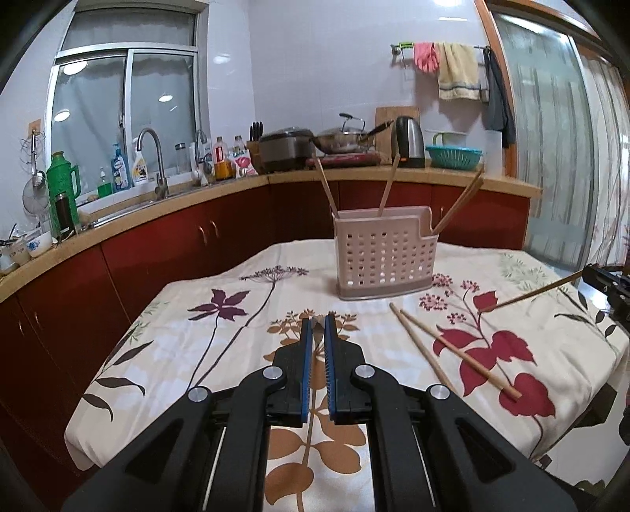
Which one is more in the foreground, point 316,99 or point 434,301?
Point 434,301.
Looking at this photo, is point 513,294 farther from the camera than point 393,91? True or false?
False.
Say the depth of point 180,118. Use meters.
Approximately 1.232 m.
How far is point 251,201 from point 180,118? Use meters.
Approximately 0.995 m.
Give me the range from the camera to point 251,201. Use meters.
Approximately 1.012 m.
